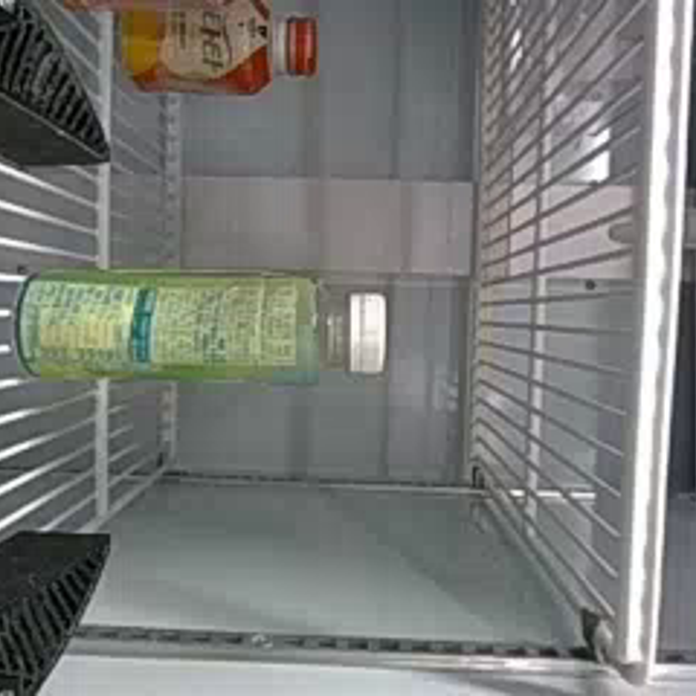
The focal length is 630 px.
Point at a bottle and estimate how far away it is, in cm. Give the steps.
Position in the image: (204, 50)
Edges: (123, 47), (317, 47)
Size in the image = 317 - 123 = 194 px
Actual size ≈ 12.7 cm
Depth = focal length * actual size / size in the image = 630 * 12.7 / 194 = 41.2 cm
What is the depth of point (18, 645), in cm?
12.3
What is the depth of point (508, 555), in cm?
40.6
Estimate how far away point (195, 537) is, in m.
0.418
